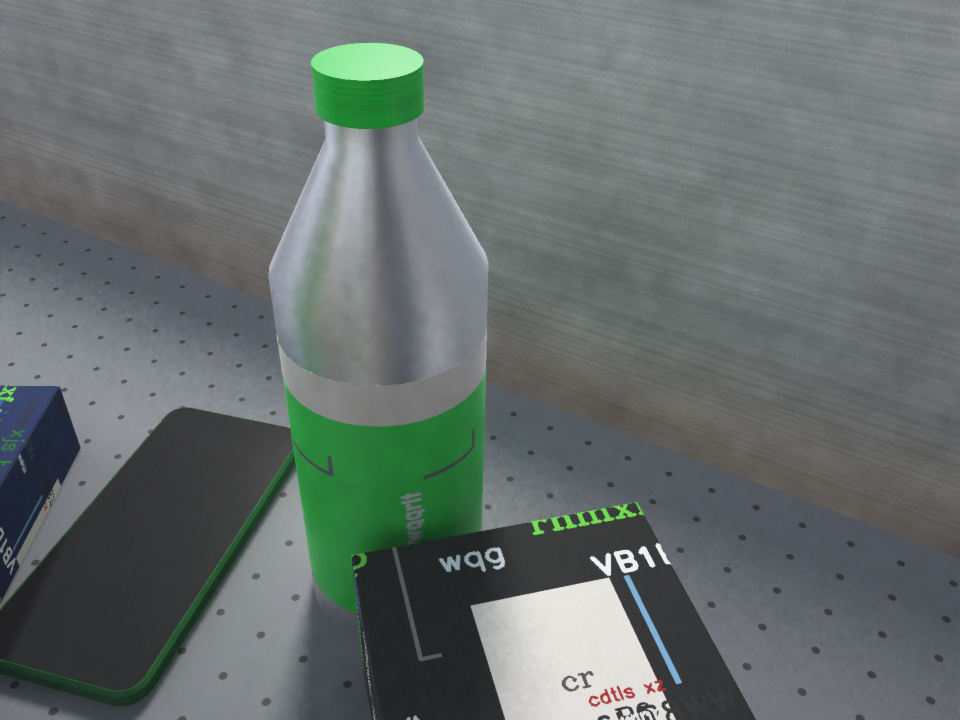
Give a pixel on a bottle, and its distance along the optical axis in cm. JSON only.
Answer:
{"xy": [379, 328], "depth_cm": 25.2}

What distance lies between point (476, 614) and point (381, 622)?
1.12 inches

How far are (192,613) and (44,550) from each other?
8.1 cm

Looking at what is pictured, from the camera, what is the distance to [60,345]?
487mm

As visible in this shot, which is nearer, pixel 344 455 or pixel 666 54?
pixel 344 455

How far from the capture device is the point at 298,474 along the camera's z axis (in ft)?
1.028

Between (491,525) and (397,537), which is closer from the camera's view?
(397,537)

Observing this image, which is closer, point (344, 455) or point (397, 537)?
point (344, 455)

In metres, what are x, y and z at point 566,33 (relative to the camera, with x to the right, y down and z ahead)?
(0.040, -0.153, 0.418)

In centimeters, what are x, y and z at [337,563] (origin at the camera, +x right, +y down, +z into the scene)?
(-5.1, 7.3, 31.9)

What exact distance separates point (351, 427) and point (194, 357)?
23.6 centimetres

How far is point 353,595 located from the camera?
326 mm

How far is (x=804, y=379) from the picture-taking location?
449mm

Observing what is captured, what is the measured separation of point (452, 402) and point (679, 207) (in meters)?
0.207

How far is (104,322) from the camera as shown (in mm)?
505

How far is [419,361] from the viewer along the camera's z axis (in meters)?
0.262

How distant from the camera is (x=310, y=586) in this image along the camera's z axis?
36.0cm

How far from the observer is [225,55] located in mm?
536
